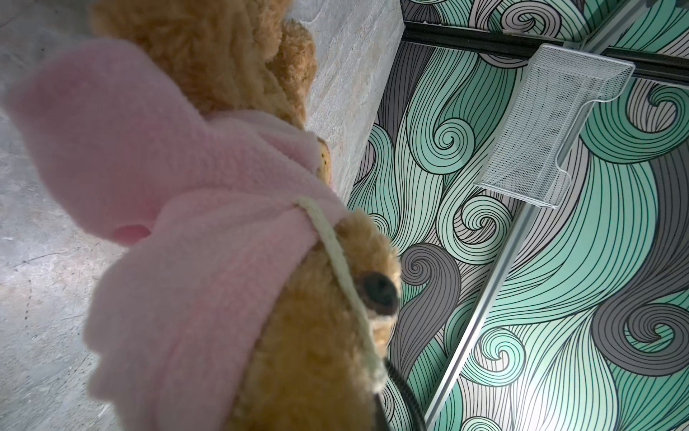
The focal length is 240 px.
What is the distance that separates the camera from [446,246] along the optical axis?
656 millimetres

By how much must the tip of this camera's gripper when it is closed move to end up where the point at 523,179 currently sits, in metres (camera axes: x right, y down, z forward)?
(0.395, -0.136, 0.422)

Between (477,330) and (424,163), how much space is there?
0.43 m

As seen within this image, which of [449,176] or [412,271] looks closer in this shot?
[449,176]

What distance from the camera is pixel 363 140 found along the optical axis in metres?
0.60

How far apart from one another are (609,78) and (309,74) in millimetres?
610

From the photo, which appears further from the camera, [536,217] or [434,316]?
[434,316]

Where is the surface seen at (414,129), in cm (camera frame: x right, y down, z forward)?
(20.7, -23.6, 66.3)

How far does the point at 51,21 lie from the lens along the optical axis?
0.13 m

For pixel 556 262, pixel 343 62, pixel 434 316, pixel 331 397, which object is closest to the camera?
pixel 331 397

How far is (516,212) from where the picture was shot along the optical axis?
0.59m

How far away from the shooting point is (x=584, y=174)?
53.2cm

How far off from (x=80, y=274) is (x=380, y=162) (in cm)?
63.9

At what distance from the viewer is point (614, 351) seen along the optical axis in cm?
53.2

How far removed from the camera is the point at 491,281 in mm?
593

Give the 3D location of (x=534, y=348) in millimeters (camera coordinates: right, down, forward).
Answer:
(479, 290, 588)

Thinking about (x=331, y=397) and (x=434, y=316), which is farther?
(x=434, y=316)

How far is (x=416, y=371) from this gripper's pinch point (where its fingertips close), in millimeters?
747

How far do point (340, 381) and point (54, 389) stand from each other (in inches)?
10.61

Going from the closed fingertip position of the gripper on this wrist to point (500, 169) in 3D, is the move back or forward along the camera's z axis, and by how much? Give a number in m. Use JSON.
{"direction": "forward", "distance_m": 0.425}

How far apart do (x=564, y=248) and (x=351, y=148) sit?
535 millimetres

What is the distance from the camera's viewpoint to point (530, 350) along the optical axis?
59.3cm

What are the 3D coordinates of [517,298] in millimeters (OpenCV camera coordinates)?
(441, 177, 595)

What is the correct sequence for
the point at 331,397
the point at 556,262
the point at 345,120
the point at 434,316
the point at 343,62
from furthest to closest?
the point at 434,316 → the point at 556,262 → the point at 345,120 → the point at 343,62 → the point at 331,397

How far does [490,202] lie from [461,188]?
2.91 inches

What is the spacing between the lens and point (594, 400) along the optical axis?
55.1 cm

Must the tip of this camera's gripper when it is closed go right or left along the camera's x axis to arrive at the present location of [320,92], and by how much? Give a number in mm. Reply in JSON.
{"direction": "left", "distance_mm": 28}
